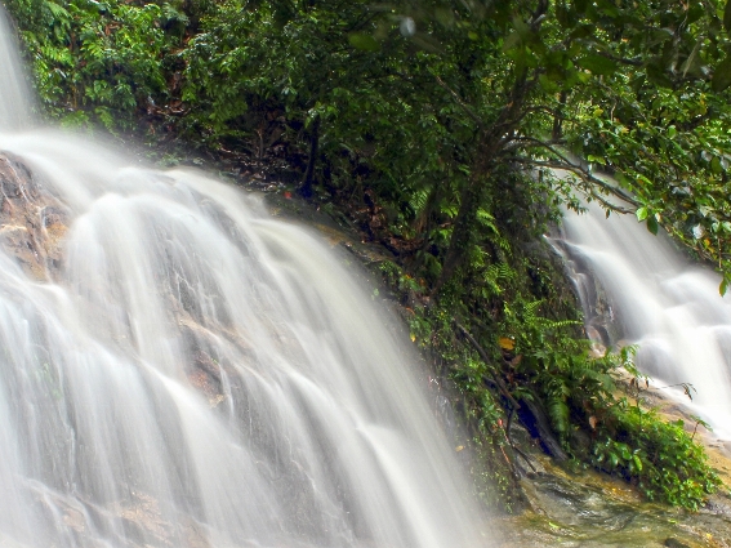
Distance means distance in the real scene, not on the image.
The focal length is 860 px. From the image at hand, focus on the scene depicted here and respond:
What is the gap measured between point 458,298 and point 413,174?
4.28 ft

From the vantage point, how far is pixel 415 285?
314 inches

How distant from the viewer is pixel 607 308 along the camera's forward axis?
10.5 meters

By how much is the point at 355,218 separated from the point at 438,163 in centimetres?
157

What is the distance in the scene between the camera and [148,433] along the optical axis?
512 cm

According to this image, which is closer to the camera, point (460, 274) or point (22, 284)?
point (22, 284)

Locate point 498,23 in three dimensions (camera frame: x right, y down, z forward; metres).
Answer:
(0.32, -0.61, 2.18)

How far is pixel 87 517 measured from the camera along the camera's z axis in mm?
4572

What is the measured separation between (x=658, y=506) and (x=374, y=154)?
3874 millimetres

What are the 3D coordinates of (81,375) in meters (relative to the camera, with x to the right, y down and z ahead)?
(-1.75, 0.63, 5.17)

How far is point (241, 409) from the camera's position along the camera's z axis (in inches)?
221

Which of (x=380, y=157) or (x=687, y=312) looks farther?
(x=687, y=312)

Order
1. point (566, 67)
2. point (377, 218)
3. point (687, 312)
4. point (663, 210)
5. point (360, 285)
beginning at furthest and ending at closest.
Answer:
point (687, 312)
point (377, 218)
point (360, 285)
point (663, 210)
point (566, 67)

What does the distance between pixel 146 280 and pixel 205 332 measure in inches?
24.4

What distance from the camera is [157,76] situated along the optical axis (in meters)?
9.67

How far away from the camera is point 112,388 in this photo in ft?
17.1

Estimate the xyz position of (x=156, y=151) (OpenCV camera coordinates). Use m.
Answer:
(-2.21, -1.29, 9.03)

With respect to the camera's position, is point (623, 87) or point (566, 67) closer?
point (566, 67)

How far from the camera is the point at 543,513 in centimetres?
677

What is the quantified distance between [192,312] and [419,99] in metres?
2.68

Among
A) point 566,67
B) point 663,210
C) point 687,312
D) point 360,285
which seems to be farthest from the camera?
point 687,312

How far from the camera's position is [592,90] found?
5.61m

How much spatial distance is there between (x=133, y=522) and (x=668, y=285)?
8.60 meters
